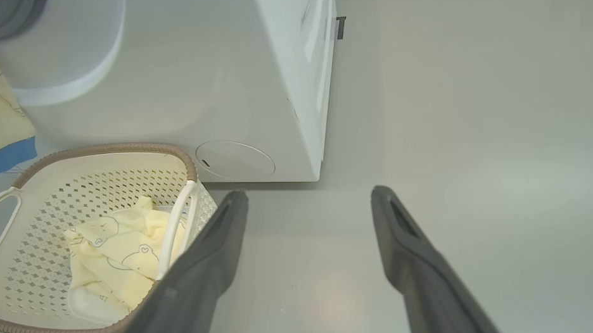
the point at (294, 55) distance from viewpoint (cm) ... 32.4
deeper of the point at (486, 246) and the point at (93, 34) ... point at (486, 246)
distance from camera to the point at (104, 49) (cm) ... 30.6
line length the point at (104, 49) to the point at (486, 246) (cm) ... 49.3
measured distance the point at (358, 221) to the point at (533, 49) (cm) ... 47.1
camera range to the point at (533, 49) (cm) ... 54.2
true distance the point at (93, 34) to the point at (308, 118) (cm) ... 24.0
